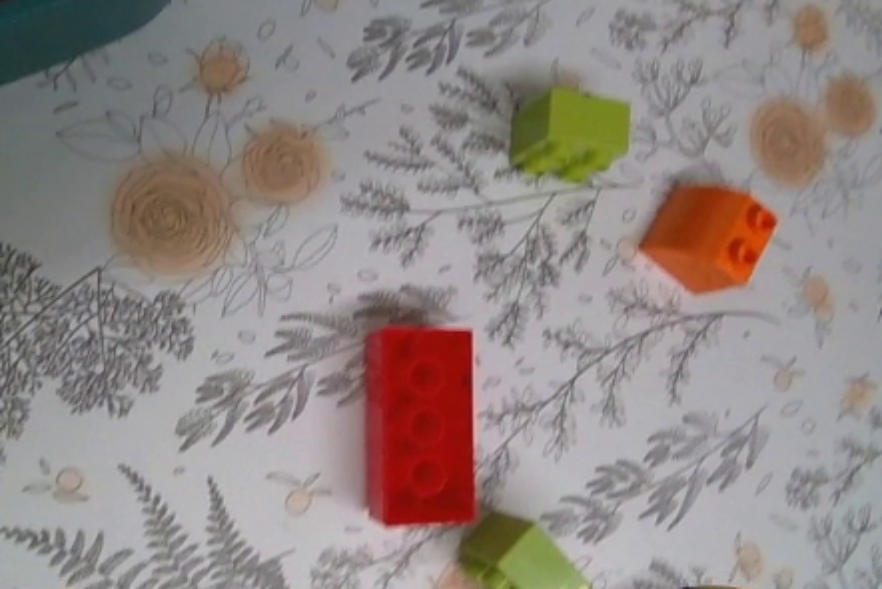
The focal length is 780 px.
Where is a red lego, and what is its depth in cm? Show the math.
Position in the image: (420, 418)
Edge pixels: (417, 327), (421, 523)
Apparent size = √((421 − 417)² + (523 − 327)²) = 196 px
Real size ≈ 6.3 cm
Depth = focal length × real size / apparent size = 780 × 6.3 / 196 = 25.1 cm
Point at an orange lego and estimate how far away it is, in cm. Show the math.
Position in the image: (709, 238)
Edge pixels: (682, 284), (734, 189)
Apparent size = √((734 − 682)² + (284 − 189)²) = 108 px
Real size ≈ 4.0 cm
Depth = focal length × real size / apparent size = 780 × 4.0 / 108 = 28.9 cm
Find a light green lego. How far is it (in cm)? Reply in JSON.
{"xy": [531, 580], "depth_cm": 25.0}
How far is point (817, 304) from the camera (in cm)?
33.0
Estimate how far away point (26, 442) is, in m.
0.241
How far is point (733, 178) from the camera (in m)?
0.323
